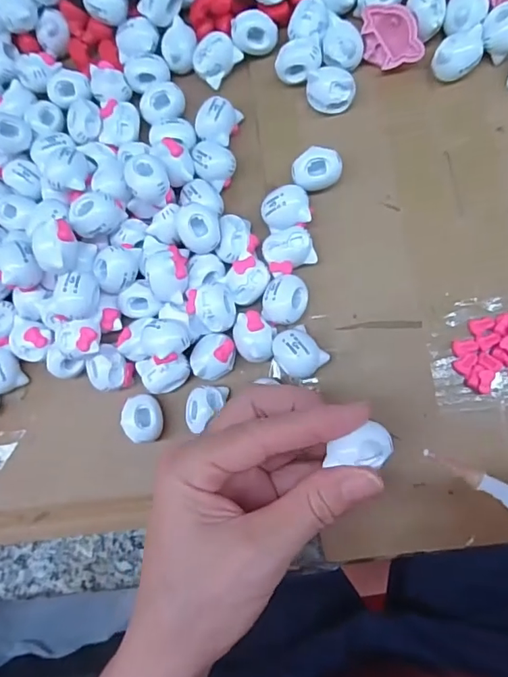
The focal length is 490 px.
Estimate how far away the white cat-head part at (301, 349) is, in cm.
25.0
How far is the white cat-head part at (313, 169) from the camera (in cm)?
26.2
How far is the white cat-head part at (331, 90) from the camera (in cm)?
26.4
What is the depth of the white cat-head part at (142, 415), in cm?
26.0
